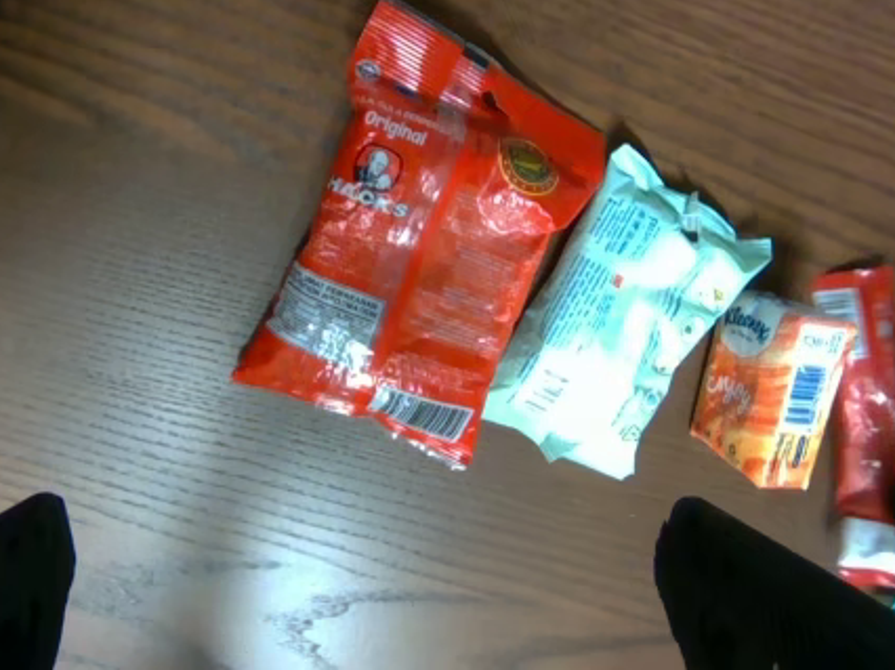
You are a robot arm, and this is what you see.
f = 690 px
How much length does the small orange box have in centimeters?
Answer:
7.4
How far does the small orange box lie from the point of view of this shot in centimeters?
Answer:
27.1
Please tell me the depth of the red snack bag at [469, 164] as seen from the camera. In centimeters, please.
Answer:
25.8
